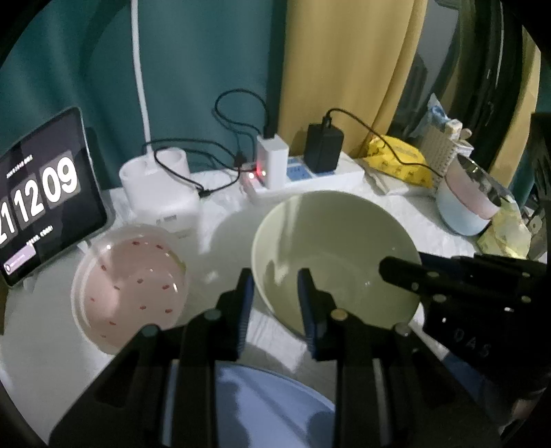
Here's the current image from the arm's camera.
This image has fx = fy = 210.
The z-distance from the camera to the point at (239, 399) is 11 centimetres.
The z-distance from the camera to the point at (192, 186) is 26 centimetres.
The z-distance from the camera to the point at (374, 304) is 14 centimetres.
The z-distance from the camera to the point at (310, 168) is 30 centimetres.
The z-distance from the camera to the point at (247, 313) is 9 centimetres.
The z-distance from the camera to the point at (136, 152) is 25 centimetres.
